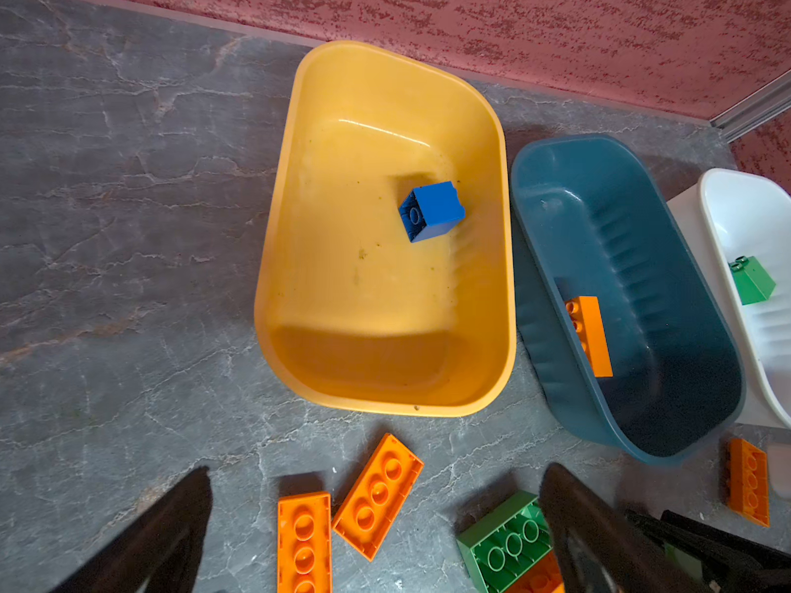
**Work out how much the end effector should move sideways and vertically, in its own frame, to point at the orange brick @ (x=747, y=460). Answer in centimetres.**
36.0 cm right, then 19.0 cm down

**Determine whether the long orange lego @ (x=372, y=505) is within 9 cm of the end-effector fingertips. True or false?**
false

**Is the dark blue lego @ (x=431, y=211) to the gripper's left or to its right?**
right

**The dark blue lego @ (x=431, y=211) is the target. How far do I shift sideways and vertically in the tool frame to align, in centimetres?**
4.6 cm right, then 2.4 cm up

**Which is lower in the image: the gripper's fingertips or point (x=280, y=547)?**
point (x=280, y=547)

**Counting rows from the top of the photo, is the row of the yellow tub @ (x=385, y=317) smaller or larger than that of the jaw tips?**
smaller

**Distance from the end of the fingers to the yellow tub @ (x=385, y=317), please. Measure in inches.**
approx. 6.8 in

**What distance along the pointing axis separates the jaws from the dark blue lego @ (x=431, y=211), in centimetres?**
approx. 20.2 cm

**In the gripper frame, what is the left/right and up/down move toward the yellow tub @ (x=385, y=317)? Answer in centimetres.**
1.0 cm right, then 4.6 cm down

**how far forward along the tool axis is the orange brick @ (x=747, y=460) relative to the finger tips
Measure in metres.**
approx. 0.154 m

